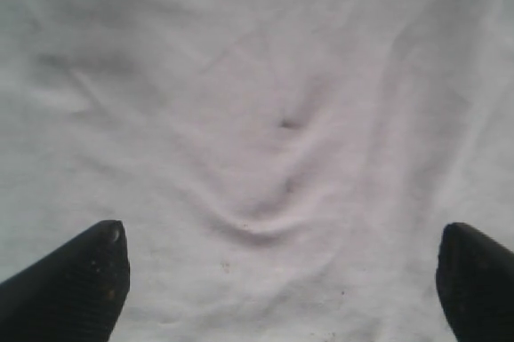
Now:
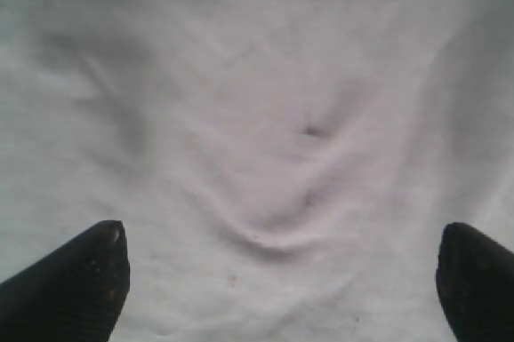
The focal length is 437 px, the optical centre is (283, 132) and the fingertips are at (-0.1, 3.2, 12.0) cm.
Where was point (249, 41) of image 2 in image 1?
[223, 46]
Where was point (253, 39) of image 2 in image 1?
[227, 44]
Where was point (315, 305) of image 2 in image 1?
[303, 282]
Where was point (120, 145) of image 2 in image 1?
[113, 151]
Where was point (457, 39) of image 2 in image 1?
[409, 30]
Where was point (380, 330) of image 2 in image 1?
[364, 301]
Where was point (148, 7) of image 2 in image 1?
[129, 23]
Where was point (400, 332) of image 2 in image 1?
[383, 301]
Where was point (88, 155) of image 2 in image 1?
[84, 162]
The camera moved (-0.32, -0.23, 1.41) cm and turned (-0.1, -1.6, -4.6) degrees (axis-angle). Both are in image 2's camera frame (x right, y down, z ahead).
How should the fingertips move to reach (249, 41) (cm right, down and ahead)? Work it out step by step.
Same point in image 1: (223, 46)
Lens distortion: small
With the camera's turn undone = (223, 46) rotated by (0.1, 1.6, 4.6) degrees = (242, 41)
Disparity in x = 242 − 249 = -7 px, too small to triangulate
Depth by eye ≈ 12.4 cm
Right of the camera = (x − centre x) × depth / focal length = (249 − 283) × 12.4 / 437 = -1.0 cm
Down from the camera = (y − centre y) × depth / focal length = (41 − 132) × 12.4 / 437 = -2.6 cm
Offset = (right, down, depth) − fingertips = (-1.0, -2.6, 12.4) − (-0.1, 3.2, 12.0) = (-0.9, -5.8, 0.4) cm
Would closing now pinch that exact spot? no
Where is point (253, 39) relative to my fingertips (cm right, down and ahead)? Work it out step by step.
Same point in image 1: (227, 44)
Lens distortion: small
With the camera's turn undone = (227, 44) rotated by (0.1, 1.6, 4.6) degrees = (247, 40)
Disparity in x = 247 − 253 = -6 px, too small to triangulate
Depth by eye ≈ 12.4 cm
Right of the camera = (x − centre x) × depth / focal length = (253 − 283) × 12.4 / 437 = -0.9 cm
Down from the camera = (y − centre y) × depth / focal length = (39 − 132) × 12.4 / 437 = -2.6 cm
Offset = (right, down, depth) − fingertips = (-0.9, -2.6, 12.4) − (-0.1, 3.2, 12.0) = (-0.8, -5.8, 0.4) cm
Would closing now pinch that exact spot? no
